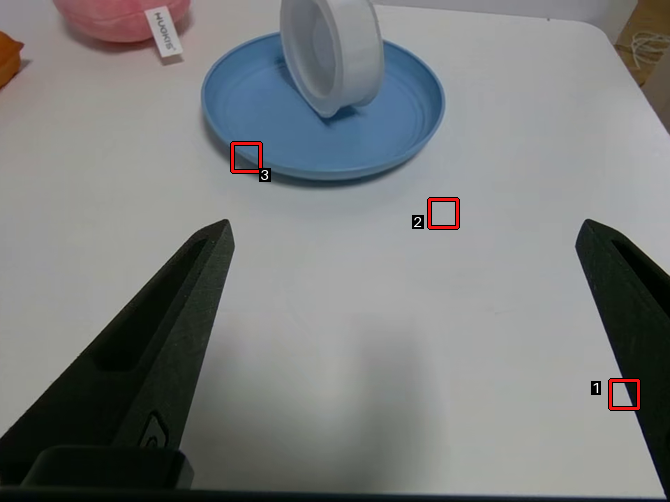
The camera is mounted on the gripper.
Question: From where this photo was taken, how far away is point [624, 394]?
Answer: ~24.9 cm.

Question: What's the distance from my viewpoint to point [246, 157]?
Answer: ~33.6 cm.

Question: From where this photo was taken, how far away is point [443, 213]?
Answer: ~33.1 cm.

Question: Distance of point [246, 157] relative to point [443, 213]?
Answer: ~15.0 cm.

